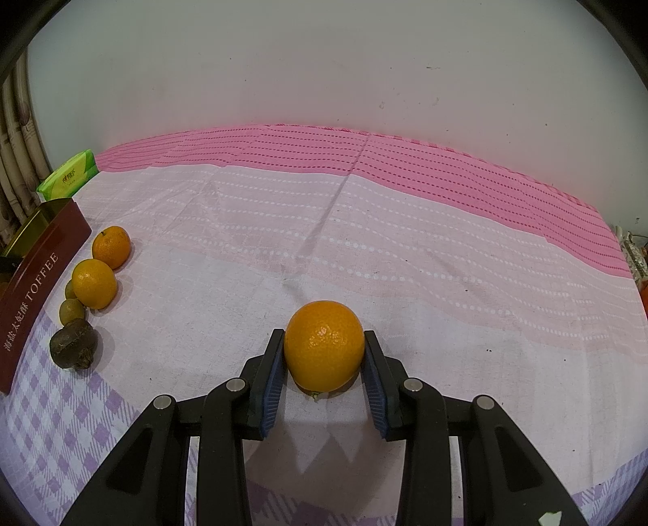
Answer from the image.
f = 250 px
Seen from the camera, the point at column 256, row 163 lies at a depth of 10 in.
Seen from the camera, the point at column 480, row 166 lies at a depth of 11 in.
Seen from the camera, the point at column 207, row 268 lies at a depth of 6 in.
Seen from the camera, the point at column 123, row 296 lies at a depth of 6 in.
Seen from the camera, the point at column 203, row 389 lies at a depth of 4 in.
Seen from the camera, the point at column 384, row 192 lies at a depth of 8 in.
